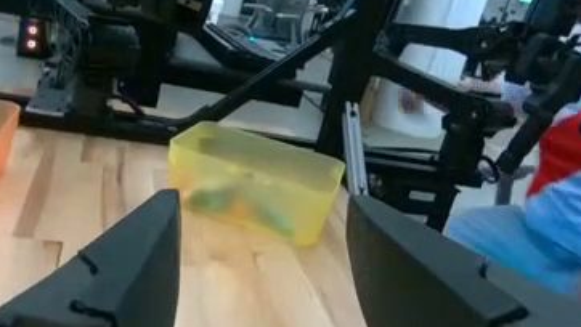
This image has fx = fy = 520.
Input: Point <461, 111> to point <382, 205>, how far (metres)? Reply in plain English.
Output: Best guess: 0.840m.
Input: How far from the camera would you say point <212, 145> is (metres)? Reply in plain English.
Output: Its depth is about 0.662m.
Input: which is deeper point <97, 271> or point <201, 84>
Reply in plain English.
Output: It would be point <201, 84>.
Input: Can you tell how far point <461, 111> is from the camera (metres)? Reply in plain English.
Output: It's 0.895m away.
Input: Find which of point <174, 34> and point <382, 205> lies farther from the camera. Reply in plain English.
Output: It's point <174, 34>.
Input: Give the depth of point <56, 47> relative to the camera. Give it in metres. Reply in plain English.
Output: 0.688m.
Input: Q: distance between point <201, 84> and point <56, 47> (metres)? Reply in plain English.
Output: Close to 0.412m.
